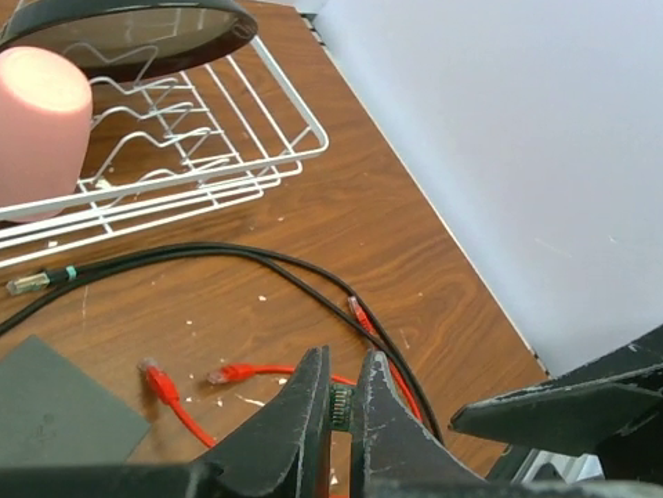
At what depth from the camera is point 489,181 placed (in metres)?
0.803

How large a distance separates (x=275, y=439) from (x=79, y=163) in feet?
1.221

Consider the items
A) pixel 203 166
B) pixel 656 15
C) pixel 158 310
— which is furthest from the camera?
pixel 656 15

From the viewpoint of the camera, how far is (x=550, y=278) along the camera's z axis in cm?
77.3

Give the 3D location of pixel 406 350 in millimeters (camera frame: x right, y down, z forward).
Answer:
(86, 115, 603)

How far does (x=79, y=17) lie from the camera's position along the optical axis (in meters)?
0.356

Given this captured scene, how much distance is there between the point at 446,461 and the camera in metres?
0.074

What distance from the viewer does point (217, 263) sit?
1.689 feet

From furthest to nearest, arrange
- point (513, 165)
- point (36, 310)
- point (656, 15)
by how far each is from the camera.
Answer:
point (513, 165) → point (656, 15) → point (36, 310)

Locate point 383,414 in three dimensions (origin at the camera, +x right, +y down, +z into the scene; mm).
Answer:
(9, 29, 94)

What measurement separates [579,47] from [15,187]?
0.651 metres

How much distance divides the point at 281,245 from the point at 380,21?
47.5 centimetres

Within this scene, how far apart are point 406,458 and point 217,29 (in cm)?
45.3

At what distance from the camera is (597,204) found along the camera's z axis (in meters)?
0.708

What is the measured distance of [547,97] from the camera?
72.2 cm

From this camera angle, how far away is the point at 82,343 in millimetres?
404

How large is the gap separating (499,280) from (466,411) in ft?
2.152

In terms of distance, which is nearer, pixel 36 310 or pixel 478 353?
pixel 36 310

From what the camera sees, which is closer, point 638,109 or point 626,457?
point 626,457

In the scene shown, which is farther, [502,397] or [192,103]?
[192,103]

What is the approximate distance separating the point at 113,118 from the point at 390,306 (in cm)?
34.7

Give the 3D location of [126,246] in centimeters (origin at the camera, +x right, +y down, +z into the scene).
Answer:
(-17.2, -0.1, 46.8)

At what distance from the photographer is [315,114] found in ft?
2.455
